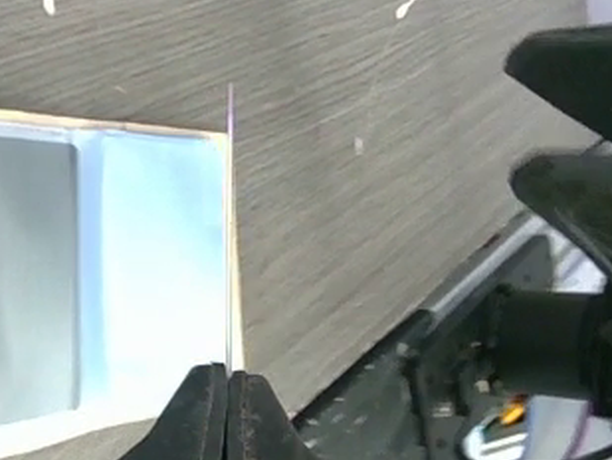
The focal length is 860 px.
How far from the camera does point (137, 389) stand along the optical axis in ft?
0.950

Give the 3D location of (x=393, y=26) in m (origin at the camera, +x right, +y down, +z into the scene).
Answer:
(0.043, -0.103, 0.448)

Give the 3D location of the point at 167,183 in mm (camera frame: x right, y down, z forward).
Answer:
(-50, -16, 302)

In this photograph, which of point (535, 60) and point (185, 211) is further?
point (185, 211)

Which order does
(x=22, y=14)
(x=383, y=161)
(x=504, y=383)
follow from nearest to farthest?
(x=22, y=14) < (x=383, y=161) < (x=504, y=383)

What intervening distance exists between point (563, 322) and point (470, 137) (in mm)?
120

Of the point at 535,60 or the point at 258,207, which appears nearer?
the point at 535,60

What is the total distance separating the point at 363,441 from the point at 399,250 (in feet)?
0.329

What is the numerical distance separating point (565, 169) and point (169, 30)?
0.172 metres

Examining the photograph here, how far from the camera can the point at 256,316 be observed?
1.172 ft

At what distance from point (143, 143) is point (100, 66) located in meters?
0.030

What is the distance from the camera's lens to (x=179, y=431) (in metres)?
0.109

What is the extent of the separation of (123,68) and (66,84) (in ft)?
0.088

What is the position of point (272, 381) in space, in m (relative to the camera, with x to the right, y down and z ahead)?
(-0.015, 0.065, 0.365)

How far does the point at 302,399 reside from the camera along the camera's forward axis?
38.3 cm

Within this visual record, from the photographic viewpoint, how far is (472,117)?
522 millimetres

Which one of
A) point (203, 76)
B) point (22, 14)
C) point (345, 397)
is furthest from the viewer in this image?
point (345, 397)

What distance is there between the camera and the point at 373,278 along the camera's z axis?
43.2cm

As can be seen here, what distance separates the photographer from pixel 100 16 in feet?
0.950

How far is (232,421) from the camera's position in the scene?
11.3cm

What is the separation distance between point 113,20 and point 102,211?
68 mm

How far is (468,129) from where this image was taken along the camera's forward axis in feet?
1.704

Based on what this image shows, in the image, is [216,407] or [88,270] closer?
[216,407]
